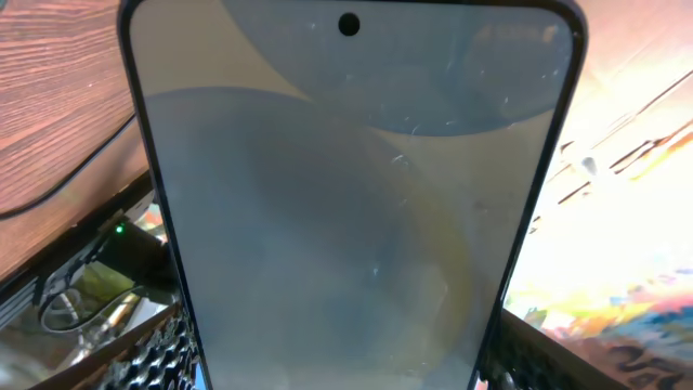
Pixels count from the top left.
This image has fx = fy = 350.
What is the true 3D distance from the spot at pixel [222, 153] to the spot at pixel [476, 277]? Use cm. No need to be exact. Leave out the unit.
6

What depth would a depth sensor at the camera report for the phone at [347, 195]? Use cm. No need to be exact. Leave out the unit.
7

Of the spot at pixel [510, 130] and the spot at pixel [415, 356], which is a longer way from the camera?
spot at pixel [415, 356]

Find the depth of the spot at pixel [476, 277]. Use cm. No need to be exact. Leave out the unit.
8

